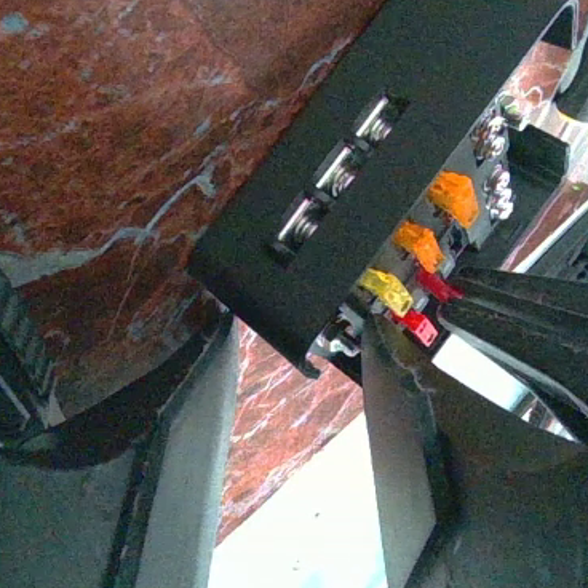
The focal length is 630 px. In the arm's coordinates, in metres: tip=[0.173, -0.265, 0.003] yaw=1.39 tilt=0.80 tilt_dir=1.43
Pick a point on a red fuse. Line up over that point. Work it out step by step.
Red fuse: pixel (446, 290)
Going straight down, the gripper lands at: (252, 300)
Gap right in the picture ≈ 0.038 m
Gap up in the picture ≈ -0.003 m
Picture right, in the arm's axes = (cos(yaw), sin(yaw)) = (cos(1.39), sin(1.39)) = (0.180, 0.984)
Picture up, in the arm's axes = (-sin(yaw), cos(yaw)) = (-0.984, 0.180)
Move = gap right · picture right + gap up · picture up = 0.038 · (0.180, 0.984) + (-0.003) · (-0.984, 0.180) = (0.010, 0.037) m
Target = tip + move = (0.173, -0.265) + (0.010, 0.037) = (0.183, -0.228) m
Length of the move = √(0.010² + 0.037²) = 0.038 m
Lined up before moving (within 0.02 m)? 0.038 ≥ 0.02, so no
